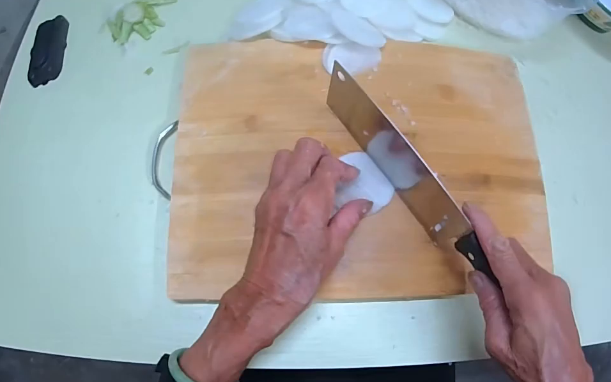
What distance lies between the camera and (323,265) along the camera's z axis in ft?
0.956

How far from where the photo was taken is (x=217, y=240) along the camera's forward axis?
1.141 ft

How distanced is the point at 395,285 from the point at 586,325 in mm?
231

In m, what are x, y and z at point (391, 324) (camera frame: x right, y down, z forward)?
(0.079, 0.122, 0.343)

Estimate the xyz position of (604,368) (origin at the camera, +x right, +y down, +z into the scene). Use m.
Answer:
(1.106, 0.598, 1.021)

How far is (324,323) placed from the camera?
341mm

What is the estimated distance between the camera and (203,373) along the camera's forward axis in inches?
10.75

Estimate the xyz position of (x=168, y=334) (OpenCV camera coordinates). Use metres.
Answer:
(-0.130, 0.131, 0.336)

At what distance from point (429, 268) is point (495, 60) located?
26.8cm

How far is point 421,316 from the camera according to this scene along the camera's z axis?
13.58 inches

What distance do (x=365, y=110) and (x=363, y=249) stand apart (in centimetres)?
13.6

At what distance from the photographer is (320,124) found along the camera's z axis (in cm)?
38.7

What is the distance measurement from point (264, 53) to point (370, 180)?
0.181 metres

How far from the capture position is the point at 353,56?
394mm

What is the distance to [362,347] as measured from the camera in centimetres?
33.3

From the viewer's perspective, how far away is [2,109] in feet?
1.327
